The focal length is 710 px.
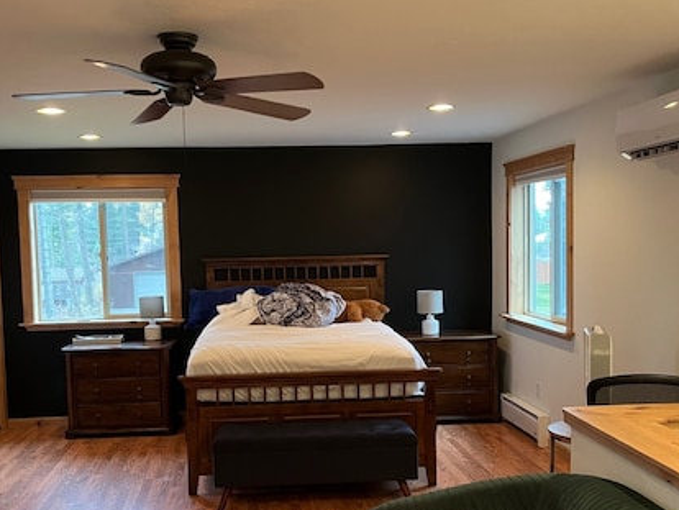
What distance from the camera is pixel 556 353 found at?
502 cm

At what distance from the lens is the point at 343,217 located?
20.7ft

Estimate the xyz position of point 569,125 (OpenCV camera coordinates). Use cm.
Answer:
(152, -85, 481)

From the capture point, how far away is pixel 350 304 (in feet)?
19.4

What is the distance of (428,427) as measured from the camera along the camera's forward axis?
14.2 feet

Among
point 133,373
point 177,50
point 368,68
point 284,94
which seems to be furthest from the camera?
point 133,373

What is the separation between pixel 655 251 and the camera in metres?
3.84

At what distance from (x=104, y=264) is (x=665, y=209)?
4.46 m

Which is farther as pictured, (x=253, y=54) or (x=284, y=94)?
(x=284, y=94)

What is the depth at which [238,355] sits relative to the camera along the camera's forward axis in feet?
14.1

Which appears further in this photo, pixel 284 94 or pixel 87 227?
pixel 87 227

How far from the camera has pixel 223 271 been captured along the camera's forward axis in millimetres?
6168

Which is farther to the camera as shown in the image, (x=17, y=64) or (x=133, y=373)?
(x=133, y=373)

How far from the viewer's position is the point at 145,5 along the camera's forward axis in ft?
7.88

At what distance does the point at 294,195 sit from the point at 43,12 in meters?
3.86

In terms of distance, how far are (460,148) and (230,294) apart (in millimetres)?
2401

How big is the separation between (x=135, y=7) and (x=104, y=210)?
399cm

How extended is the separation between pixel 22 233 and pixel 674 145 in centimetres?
499

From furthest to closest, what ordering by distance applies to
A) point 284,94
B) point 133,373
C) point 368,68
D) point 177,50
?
point 133,373 → point 284,94 → point 368,68 → point 177,50

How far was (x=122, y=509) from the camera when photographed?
399cm

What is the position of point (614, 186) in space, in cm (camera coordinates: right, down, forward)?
(162, -40, 428)

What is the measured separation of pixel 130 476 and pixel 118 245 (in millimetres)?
2286

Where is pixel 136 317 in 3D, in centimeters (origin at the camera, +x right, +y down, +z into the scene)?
(-179, 55, 617)
